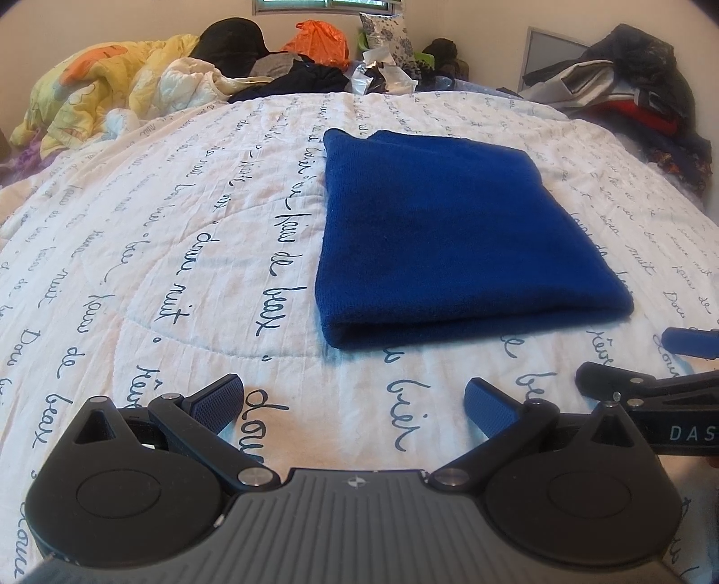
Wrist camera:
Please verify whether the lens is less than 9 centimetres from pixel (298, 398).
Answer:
No
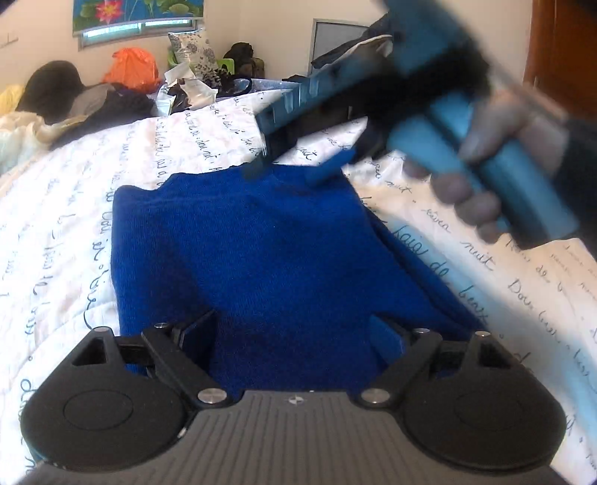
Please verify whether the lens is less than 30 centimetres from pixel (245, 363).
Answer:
Yes
